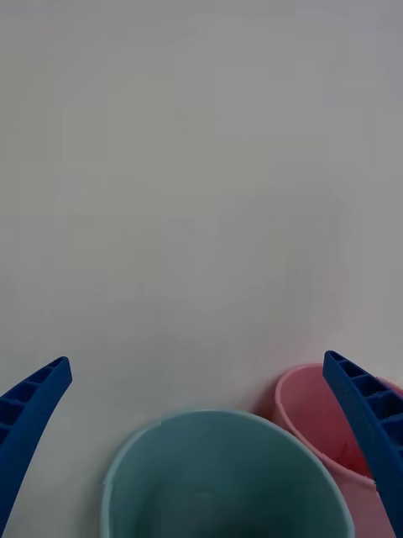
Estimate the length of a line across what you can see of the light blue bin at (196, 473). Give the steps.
Real size ≈ 16.3 cm
Edge pixels: (107, 474), (329, 474)
Apparent size = 329 − 107 = 222 px
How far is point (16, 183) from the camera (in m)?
0.17
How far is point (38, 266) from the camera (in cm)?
19.0
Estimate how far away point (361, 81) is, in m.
0.30
